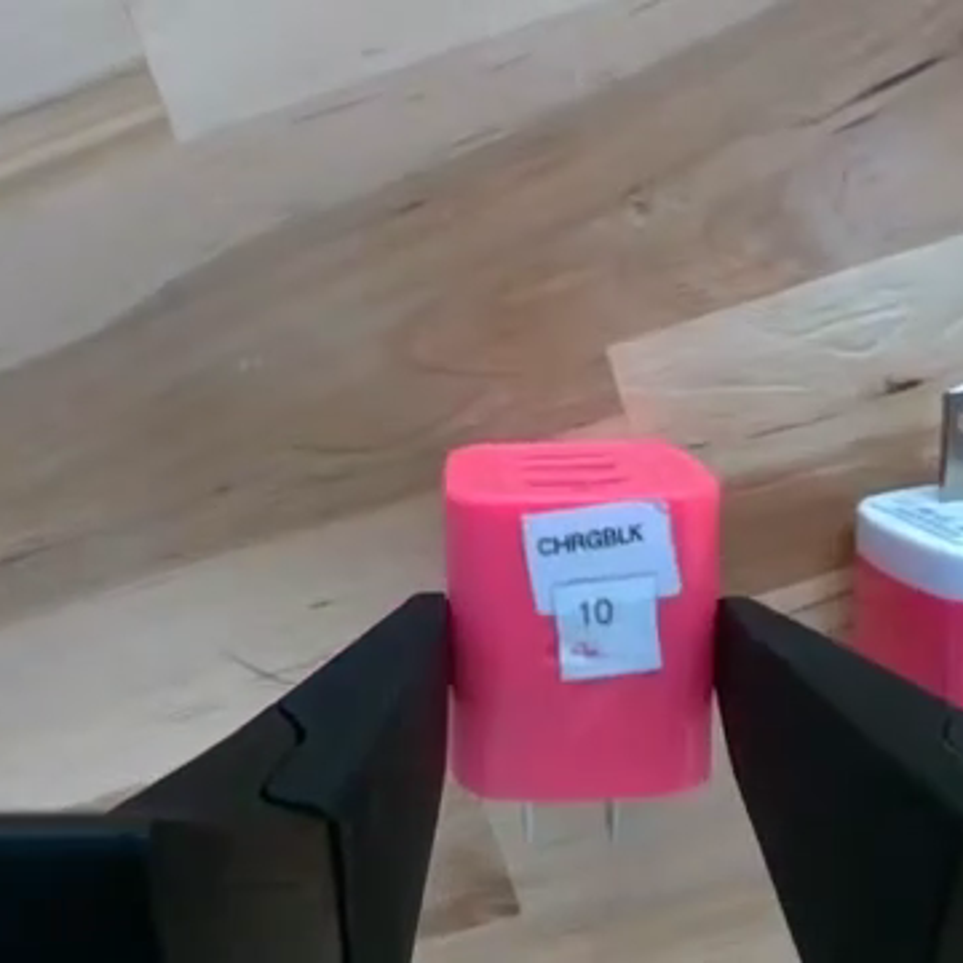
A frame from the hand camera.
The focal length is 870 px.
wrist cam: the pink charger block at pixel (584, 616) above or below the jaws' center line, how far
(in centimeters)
0.8 up

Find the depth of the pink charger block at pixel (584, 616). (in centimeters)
9.8

